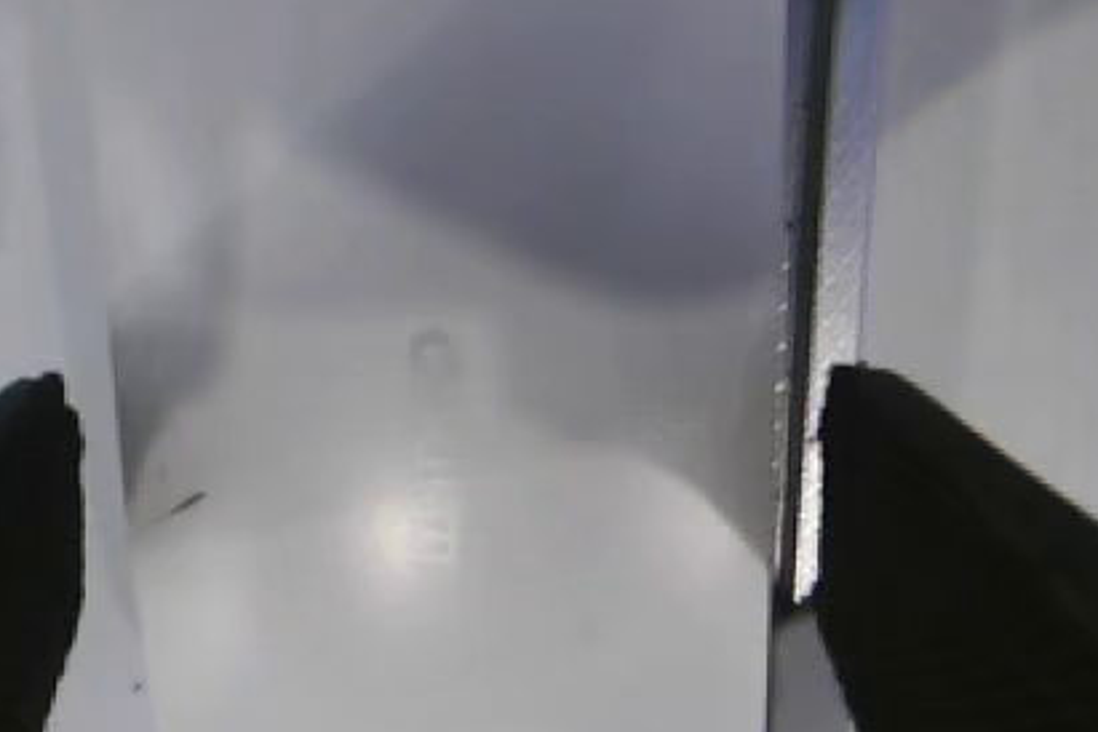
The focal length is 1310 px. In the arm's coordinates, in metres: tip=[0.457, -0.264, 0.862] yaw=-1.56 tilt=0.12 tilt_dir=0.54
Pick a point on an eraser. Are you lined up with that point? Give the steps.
Eraser: at (444, 257)
Spot straight below the gripper: (443, 436)
Gap right in the image ≈ 0.000 m
Gap up in the image ≈ 0.017 m
Image right, in the arm's axes = (cos(yaw), sin(yaw)) = (cos(-1.56), sin(-1.56)) = (0.011, -1.000)
Image up, in the arm's axes = (-sin(yaw), cos(yaw)) = (1.000, 0.011)
Move = gap right × image right + gap up × image up = 0.000 × (0.011, -1.000) + 0.017 × (1.000, 0.011) = (0.017, 0.000) m
New position = tip + move = (0.457, -0.264) + (0.017, 0.000) = (0.474, -0.264) m
Length of the move = √(0.017² + 0.000²) = 0.017 m
Lined up (within 0.02 m)? 0.017 < 0.02, so yes
